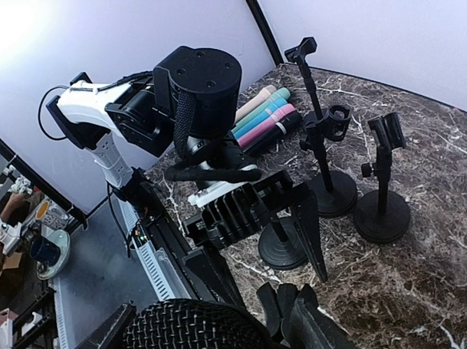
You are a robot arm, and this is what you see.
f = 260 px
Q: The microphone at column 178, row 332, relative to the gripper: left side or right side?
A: Left
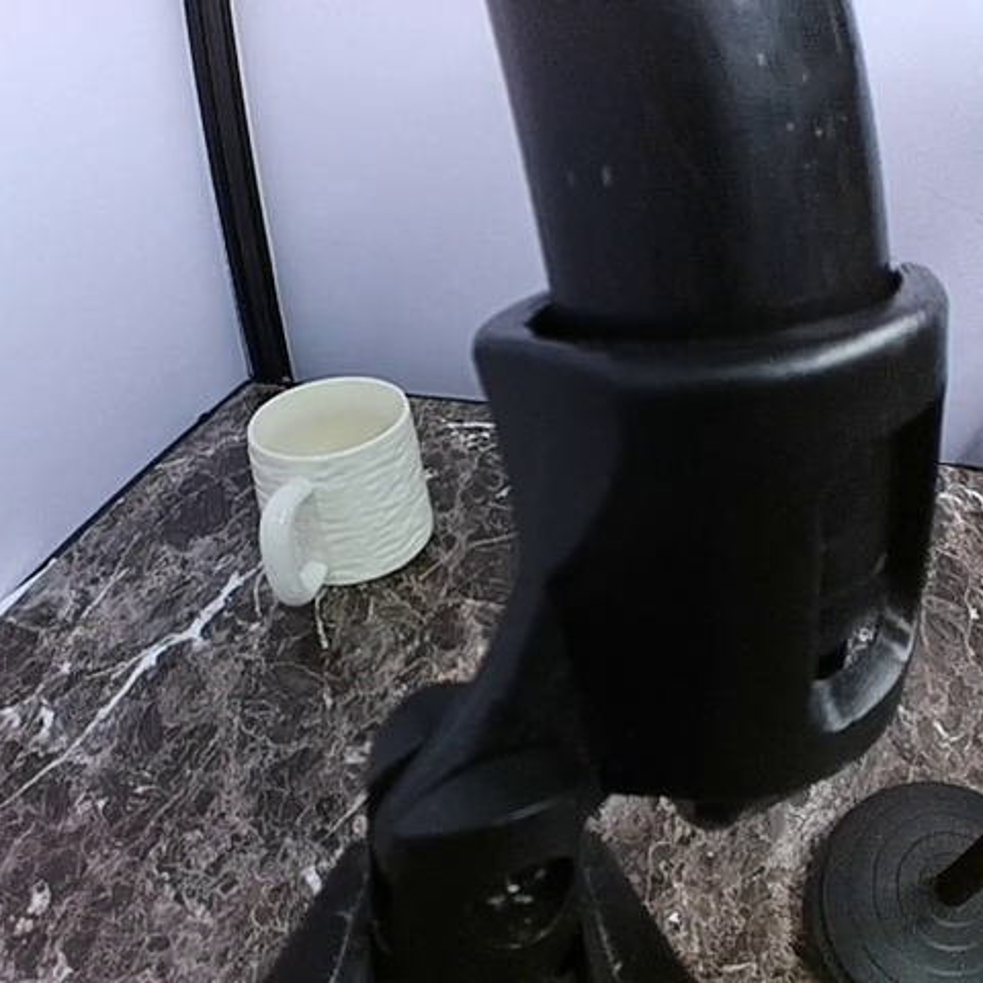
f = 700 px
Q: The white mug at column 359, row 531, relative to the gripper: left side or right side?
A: Left
